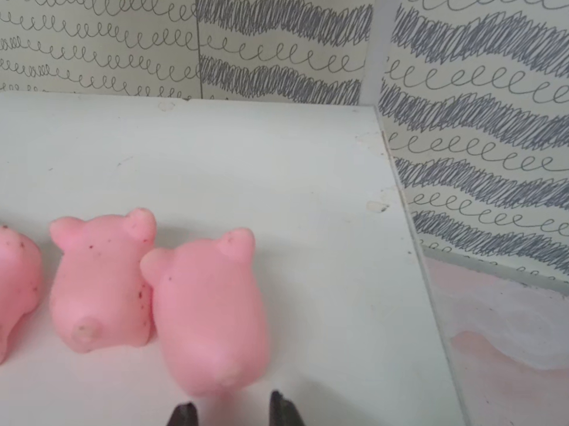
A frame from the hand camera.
Question: 2 inches: is the pink toy pig at [208, 309] wider than that?
Answer: no

